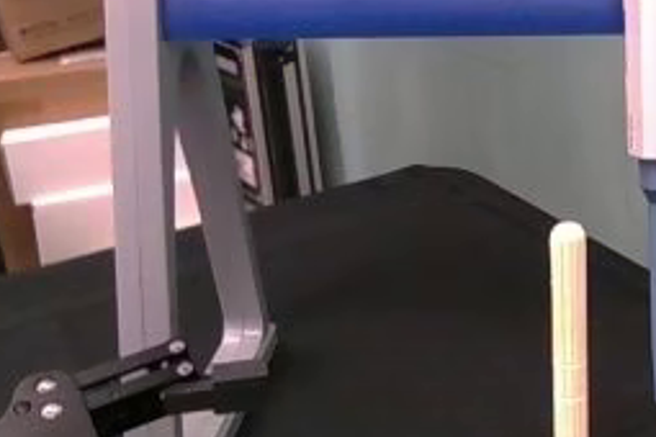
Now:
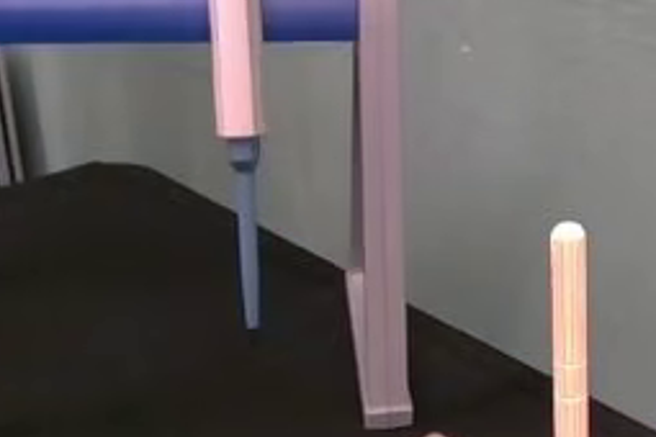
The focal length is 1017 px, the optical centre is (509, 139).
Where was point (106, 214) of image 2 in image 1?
[437, 227]
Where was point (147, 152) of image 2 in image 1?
[452, 154]
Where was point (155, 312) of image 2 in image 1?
[506, 352]
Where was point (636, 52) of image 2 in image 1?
out of view
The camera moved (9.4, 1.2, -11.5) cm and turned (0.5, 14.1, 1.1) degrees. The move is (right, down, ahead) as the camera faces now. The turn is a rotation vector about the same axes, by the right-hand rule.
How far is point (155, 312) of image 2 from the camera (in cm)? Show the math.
In image 1: (506, 352)
Lens distortion: small
Corrected for the turn = (506, 352) rotated by (-0.5, -14.1, -1.1) degrees = (255, 371)
Disparity in x = 255 - 155 = 100 px
Pixels from centre = 255 - 509 = -254 px
Depth = (focal length * move right - pixels from centre * move ahead) / disparity = (1017 * 9.4 - (-254) * (-11.5)) / 100 = (9559.8 - 2921) / 100 = 6638.8 / 100 = 66.4 cm
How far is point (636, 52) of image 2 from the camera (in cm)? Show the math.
In image 1: out of view, so can't triangulate
Estimated depth ~ 84.2 cm
